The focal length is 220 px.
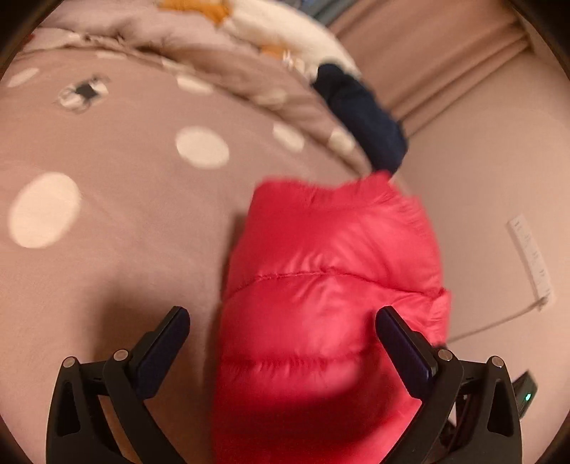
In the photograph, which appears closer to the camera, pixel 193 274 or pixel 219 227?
pixel 193 274

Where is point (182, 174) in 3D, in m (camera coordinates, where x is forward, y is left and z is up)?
(0.197, 0.103, 0.071)

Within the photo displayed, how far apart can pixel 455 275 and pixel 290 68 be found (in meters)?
1.007

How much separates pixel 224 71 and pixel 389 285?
1.320 ft

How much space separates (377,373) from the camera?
9.8 cm

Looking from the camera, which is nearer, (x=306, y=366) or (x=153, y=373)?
(x=153, y=373)

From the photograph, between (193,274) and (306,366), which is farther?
(193,274)

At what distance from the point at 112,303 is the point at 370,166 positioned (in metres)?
0.567

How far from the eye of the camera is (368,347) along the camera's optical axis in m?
0.107

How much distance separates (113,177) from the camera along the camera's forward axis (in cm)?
14.7

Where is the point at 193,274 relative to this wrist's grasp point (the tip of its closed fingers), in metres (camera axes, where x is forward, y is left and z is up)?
(0.040, 0.075, 0.011)

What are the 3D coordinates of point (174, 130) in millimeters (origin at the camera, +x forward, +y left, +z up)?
(212, 130, 136)

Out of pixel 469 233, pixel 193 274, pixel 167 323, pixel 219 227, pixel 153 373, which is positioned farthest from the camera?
pixel 469 233

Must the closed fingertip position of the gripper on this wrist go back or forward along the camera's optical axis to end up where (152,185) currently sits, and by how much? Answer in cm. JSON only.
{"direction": "forward", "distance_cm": 4.1}

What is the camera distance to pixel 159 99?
0.215 metres

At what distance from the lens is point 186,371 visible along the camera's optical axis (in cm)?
13.4

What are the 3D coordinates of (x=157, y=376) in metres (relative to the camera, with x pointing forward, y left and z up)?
(0.067, 0.051, -0.053)

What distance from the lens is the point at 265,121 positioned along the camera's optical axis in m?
0.346

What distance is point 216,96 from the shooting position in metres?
0.295

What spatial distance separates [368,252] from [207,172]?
0.181m

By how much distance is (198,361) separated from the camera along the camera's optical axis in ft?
0.471

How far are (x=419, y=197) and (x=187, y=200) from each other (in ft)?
4.021

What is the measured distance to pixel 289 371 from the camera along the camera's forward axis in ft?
0.330

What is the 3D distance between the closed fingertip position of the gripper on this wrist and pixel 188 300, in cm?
8.1

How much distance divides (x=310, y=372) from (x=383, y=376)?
4.2 centimetres

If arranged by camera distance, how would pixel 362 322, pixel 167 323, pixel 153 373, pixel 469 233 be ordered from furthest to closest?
pixel 469 233 > pixel 362 322 > pixel 167 323 > pixel 153 373

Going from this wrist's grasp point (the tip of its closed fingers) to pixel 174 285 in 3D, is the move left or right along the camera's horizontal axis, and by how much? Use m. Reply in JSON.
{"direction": "left", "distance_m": 0.086}
